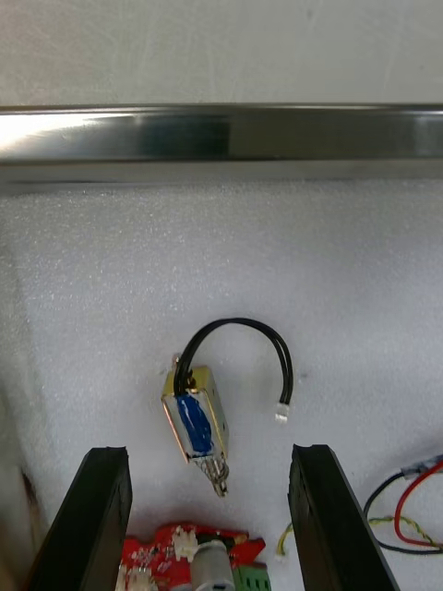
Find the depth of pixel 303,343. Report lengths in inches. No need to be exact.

around 5 inches

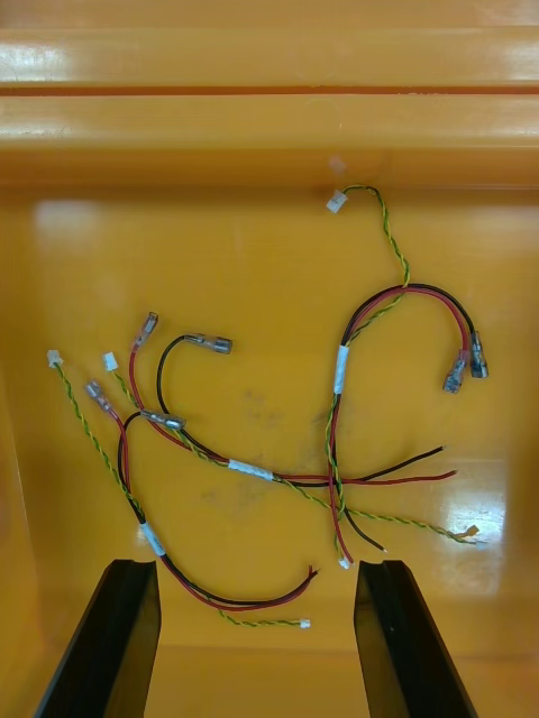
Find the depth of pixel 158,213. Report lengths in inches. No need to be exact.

around 8 inches

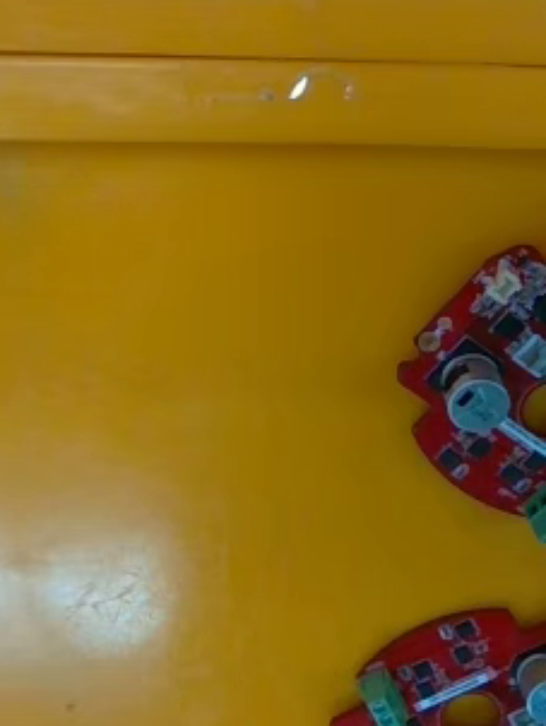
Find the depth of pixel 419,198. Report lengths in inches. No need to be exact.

around 10 inches

